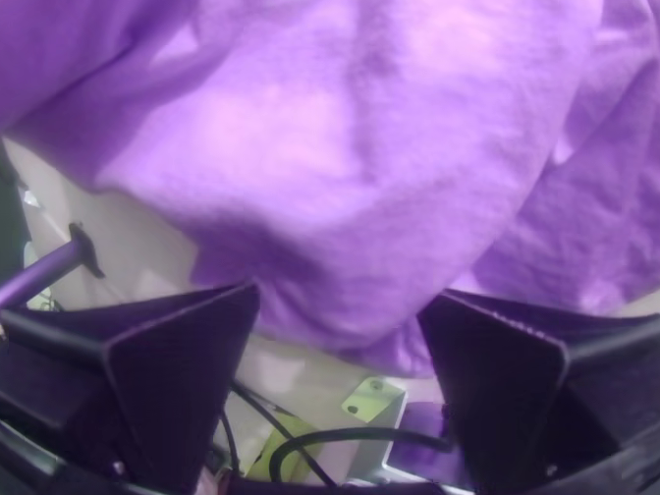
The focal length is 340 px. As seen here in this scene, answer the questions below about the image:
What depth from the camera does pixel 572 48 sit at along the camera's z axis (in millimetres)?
62

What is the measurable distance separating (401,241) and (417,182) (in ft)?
0.05

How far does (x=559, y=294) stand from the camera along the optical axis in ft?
0.37

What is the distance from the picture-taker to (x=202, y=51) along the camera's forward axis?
0.08 meters

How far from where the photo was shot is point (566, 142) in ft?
0.29

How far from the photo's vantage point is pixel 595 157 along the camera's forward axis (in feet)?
0.28

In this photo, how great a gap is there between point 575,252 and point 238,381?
262 mm

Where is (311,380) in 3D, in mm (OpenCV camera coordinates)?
(-13, 93, 221)

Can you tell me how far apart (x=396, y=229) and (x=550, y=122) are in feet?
0.17

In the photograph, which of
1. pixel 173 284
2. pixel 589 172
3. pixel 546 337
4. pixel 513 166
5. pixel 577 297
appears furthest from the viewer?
pixel 173 284

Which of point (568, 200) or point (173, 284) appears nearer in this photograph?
point (568, 200)

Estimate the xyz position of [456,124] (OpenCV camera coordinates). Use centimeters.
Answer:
(2.7, -2.6, 6.6)

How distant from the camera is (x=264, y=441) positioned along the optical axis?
32.5 cm

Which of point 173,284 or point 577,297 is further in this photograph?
point 173,284

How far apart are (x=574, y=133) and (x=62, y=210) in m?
0.42

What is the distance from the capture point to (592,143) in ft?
0.27

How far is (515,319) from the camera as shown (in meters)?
0.05
